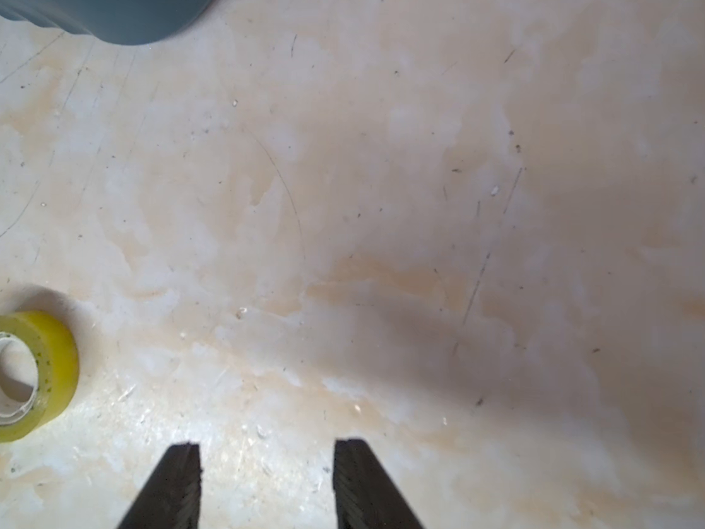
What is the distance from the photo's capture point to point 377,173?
0.175m

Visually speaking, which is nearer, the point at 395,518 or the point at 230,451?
the point at 395,518

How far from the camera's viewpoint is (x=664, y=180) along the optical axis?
18.2 cm

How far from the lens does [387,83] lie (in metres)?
0.175

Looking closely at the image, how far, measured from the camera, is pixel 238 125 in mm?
171

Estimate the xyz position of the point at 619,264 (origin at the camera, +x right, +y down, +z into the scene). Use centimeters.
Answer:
(9.4, -0.1, 18.1)

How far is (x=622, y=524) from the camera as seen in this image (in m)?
0.181

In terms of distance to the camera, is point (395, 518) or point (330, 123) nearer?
point (395, 518)

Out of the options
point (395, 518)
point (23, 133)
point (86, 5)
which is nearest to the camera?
point (395, 518)

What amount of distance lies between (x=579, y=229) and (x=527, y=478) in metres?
0.088

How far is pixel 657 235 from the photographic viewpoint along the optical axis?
0.598ft

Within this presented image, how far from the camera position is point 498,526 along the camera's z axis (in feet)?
0.583

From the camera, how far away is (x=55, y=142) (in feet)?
0.545

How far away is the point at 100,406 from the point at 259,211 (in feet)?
0.345

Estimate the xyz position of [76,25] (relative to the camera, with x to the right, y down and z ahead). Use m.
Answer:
(-0.108, -0.088, 0.143)

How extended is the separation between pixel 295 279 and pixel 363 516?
0.341ft

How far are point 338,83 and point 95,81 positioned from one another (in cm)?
10.9

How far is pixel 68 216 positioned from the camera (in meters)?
0.167

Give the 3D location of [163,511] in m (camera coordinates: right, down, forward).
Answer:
(-0.032, 0.039, 0.070)

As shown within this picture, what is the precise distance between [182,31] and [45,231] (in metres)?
0.104

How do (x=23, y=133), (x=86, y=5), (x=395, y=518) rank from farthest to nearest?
(x=23, y=133) → (x=86, y=5) → (x=395, y=518)

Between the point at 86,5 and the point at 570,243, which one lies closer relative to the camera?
the point at 86,5

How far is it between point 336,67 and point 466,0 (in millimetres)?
56
